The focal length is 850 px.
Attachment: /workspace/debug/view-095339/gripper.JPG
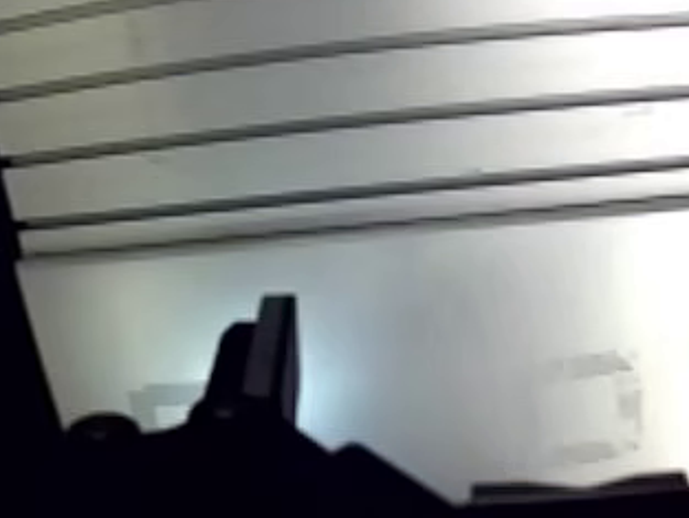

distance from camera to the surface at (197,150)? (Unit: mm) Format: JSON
{"value_mm": 579}
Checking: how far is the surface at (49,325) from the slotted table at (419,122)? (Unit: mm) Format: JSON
{"value_mm": 321}
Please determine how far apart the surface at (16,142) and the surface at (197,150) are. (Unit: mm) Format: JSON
{"value_mm": 140}
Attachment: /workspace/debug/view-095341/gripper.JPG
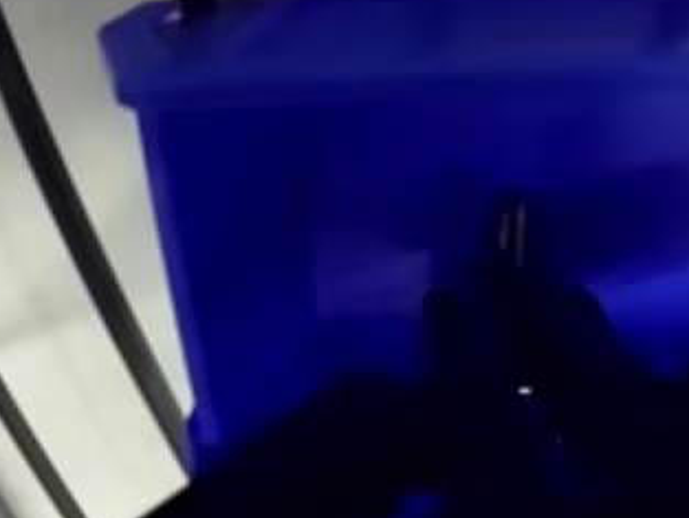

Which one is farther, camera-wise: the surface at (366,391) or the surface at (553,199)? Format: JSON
{"value": "surface at (553,199)"}
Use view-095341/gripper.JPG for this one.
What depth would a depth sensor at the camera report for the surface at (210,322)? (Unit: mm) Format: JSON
{"value_mm": 170}
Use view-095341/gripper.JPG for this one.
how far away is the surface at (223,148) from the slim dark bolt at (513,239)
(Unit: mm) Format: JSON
{"value_mm": 63}
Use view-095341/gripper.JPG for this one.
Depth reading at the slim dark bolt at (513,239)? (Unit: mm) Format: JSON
{"value_mm": 176}
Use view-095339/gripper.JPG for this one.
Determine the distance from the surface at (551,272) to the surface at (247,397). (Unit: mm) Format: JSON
{"value_mm": 485}
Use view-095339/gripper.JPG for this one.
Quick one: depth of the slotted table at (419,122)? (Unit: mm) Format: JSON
{"value_mm": 560}
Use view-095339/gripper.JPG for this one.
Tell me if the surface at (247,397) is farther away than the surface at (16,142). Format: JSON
{"value": false}
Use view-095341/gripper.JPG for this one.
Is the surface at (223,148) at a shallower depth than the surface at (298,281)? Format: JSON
{"value": true}
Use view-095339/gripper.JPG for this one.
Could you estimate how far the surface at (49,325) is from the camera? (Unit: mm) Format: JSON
{"value_mm": 628}
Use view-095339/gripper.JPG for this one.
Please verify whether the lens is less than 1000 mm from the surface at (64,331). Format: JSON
{"value": true}
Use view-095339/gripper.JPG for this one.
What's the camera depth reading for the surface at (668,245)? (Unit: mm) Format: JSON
{"value_mm": 570}
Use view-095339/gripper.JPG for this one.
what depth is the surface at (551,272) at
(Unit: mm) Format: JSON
{"value_mm": 585}
